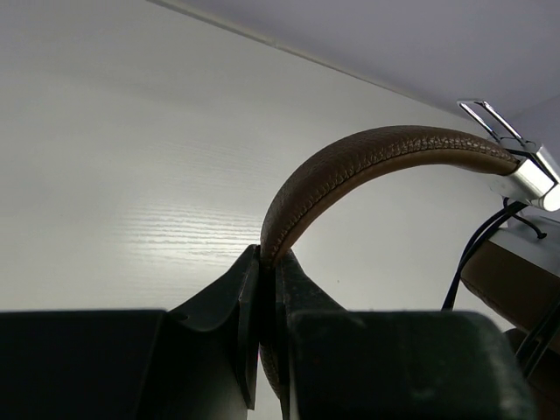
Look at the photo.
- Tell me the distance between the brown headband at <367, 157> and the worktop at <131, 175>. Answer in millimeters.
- around 309 mm
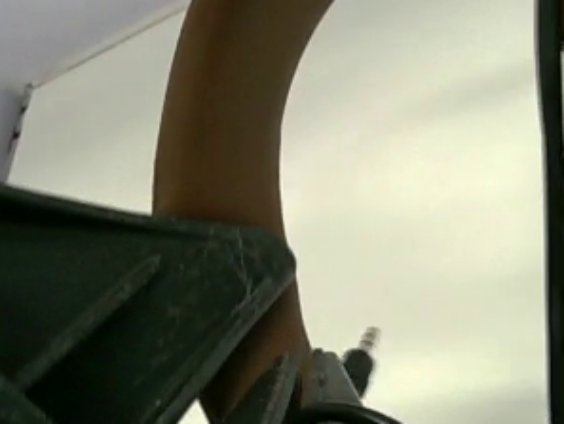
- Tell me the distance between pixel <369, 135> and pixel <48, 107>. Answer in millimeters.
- around 391 mm
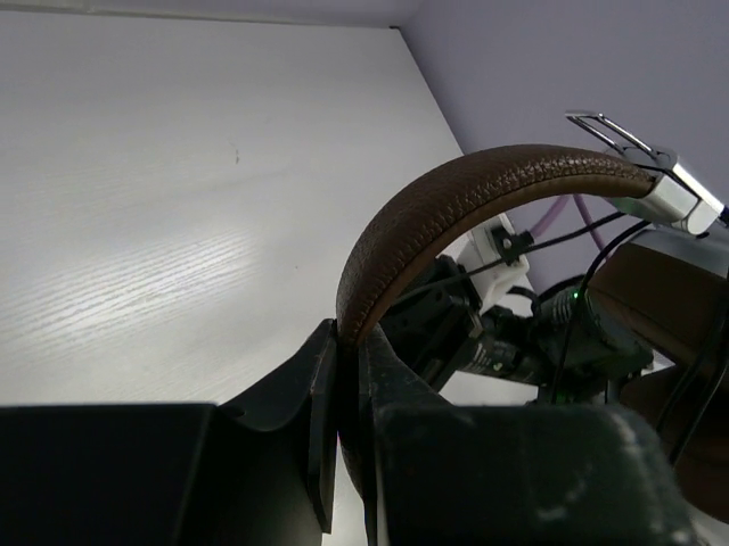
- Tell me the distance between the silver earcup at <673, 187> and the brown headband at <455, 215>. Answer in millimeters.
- around 74 mm
